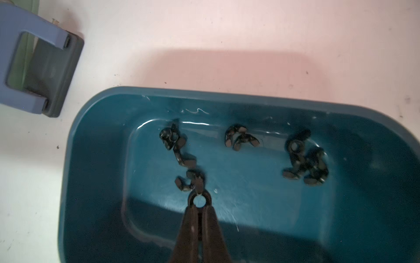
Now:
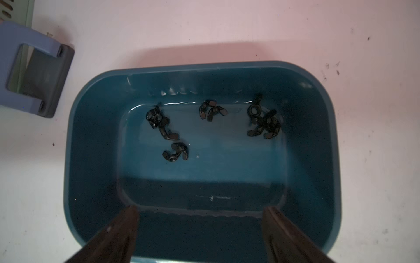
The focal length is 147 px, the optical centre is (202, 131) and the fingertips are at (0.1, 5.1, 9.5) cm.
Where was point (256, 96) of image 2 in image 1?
[300, 132]
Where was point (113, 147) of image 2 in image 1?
[120, 164]
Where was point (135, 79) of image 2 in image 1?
[150, 97]
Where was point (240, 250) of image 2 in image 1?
out of view
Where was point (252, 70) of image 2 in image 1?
[305, 110]
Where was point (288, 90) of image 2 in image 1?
[352, 136]
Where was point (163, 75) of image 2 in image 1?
[185, 99]
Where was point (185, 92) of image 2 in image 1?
[209, 113]
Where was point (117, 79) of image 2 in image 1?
[128, 94]
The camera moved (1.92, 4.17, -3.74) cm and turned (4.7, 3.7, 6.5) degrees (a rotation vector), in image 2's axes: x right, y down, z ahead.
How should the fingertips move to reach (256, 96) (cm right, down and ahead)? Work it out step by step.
Same point in image 1: (300, 132)
Lens distortion: small, but non-square pixels can throw off triangulation
Estimated depth ≈ 18.5 cm
Right of the camera ≈ 6.7 cm
Down from the camera ≈ -4.0 cm
Offset = (right, down, depth) − fingertips = (6.7, -4.0, 18.5) − (0.1, 5.1, 9.5) = (6.6, -9.1, 9.0) cm
Between the fingers? no
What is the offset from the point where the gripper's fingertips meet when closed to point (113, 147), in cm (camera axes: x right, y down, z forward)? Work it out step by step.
Same point in image 1: (120, 164)
Lens distortion: small
Without the rotation = (120, 164) rotated by (-4.7, -3.7, -6.5) degrees = (110, 189)
Disparity in y = 189 − 147 = 42 px
Pixels from centre = 189 − 131 = 58 px
Depth = (focal length × move down − pixels from centre × move ahead) ÷ disparity = (147 × 4.17 − 58 × (-3.74)) ÷ 42 = (612.99 − (-216.92)) ÷ 42 = 829.91 ÷ 42 = 19.8 cm
Right of the camera ≈ -12.1 cm
Down from the camera ≈ 2.0 cm
Offset = (right, down, depth) − fingertips = (-12.1, 2.0, 19.8) − (0.1, 5.1, 9.5) = (-12.2, -3.1, 10.3) cm
Between the fingers? no
